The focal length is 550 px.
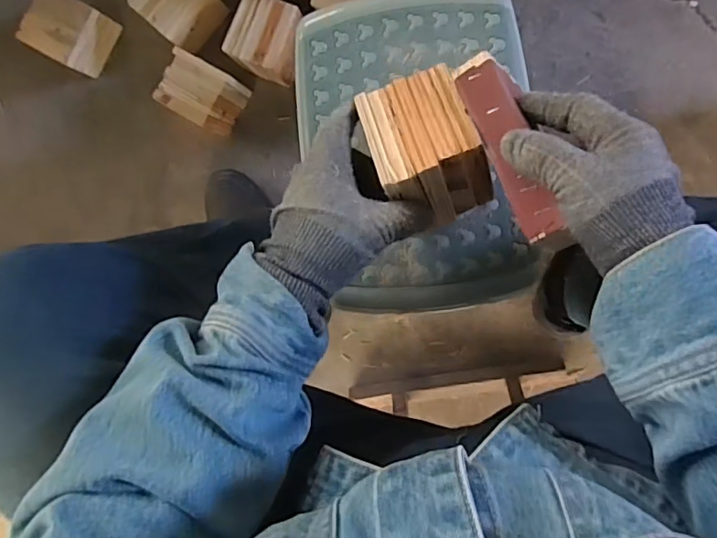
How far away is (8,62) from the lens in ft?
3.023

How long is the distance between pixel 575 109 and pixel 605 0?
52.0 centimetres

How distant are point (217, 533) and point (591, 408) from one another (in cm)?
27.2

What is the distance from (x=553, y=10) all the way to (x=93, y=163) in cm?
75.5

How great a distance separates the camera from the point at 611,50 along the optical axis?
75.9 cm

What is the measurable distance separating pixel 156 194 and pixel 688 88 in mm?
813

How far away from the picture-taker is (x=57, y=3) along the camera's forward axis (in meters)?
0.809

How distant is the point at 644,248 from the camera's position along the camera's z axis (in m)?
0.317

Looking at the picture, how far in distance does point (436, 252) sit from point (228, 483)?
0.916 ft

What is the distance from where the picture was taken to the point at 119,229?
0.896 m

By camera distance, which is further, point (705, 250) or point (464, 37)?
point (464, 37)

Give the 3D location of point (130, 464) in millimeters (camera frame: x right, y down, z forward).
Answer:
(-125, 107, 313)

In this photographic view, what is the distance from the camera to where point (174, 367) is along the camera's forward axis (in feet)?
1.109

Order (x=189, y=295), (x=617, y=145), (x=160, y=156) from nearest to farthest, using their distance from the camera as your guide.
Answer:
(x=617, y=145)
(x=189, y=295)
(x=160, y=156)

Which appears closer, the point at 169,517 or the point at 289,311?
the point at 169,517

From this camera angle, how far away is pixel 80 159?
908 mm

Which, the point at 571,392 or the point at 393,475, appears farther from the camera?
the point at 571,392

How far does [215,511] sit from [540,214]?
27.0cm

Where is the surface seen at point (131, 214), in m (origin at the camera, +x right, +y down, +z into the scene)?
(-0.368, -0.090, 0.898)

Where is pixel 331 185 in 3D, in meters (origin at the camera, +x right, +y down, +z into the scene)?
(-0.019, -0.060, 0.385)

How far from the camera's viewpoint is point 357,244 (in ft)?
1.245

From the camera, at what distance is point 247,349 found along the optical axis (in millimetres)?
341

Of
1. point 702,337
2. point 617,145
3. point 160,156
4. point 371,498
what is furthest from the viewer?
point 160,156
